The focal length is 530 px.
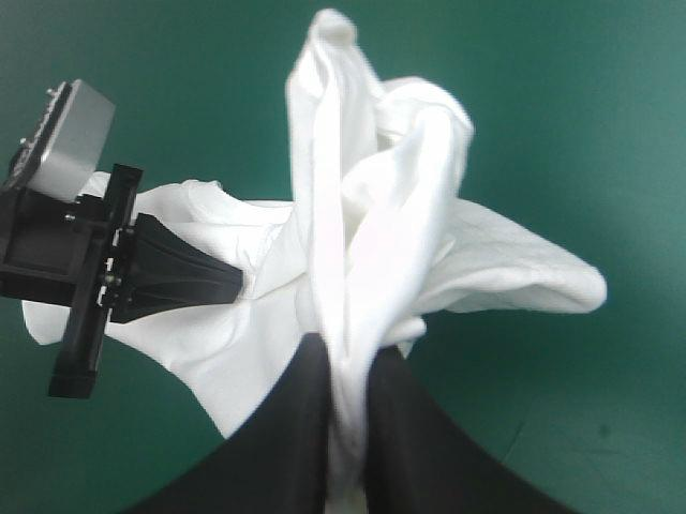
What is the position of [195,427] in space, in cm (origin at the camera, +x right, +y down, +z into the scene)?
(-10.1, 13.5, 36.8)

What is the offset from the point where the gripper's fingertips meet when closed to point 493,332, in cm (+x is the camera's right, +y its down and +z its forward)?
(7.3, 1.7, 13.8)

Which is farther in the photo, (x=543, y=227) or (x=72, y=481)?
(x=72, y=481)

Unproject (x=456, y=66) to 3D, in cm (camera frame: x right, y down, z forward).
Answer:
(6.3, -9.1, 29.3)

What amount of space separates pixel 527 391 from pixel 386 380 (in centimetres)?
17.7

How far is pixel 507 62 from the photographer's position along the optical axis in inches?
10.84

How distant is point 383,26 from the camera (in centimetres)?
32.6

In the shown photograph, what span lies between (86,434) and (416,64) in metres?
0.395

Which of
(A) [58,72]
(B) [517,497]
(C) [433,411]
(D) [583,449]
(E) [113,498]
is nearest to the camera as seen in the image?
(B) [517,497]

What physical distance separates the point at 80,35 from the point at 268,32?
0.925 feet

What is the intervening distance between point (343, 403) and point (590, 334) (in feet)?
0.570

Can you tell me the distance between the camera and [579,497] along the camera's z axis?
22.8cm

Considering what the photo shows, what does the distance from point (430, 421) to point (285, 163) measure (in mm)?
292

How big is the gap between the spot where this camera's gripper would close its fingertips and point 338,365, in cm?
2.2

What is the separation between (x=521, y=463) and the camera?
24.4 centimetres

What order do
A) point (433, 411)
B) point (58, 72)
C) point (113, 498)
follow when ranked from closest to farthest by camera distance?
point (433, 411), point (113, 498), point (58, 72)

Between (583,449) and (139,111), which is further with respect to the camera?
(139,111)

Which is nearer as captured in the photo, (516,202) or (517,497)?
(517,497)

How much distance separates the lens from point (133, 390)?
41.5 cm

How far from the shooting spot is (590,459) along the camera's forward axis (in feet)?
0.749

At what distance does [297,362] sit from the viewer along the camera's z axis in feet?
0.334

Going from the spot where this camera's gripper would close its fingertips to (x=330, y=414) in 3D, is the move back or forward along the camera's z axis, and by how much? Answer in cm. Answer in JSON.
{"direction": "back", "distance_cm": 2.5}

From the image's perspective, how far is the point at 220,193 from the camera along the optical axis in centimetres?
37.5

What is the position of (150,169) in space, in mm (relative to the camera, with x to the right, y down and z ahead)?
(-162, -53, 452)

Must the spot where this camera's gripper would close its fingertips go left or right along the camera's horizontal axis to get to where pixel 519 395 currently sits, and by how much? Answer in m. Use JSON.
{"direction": "right", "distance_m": 0.081}

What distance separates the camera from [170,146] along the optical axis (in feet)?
1.443

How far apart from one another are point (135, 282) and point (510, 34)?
22.6 centimetres
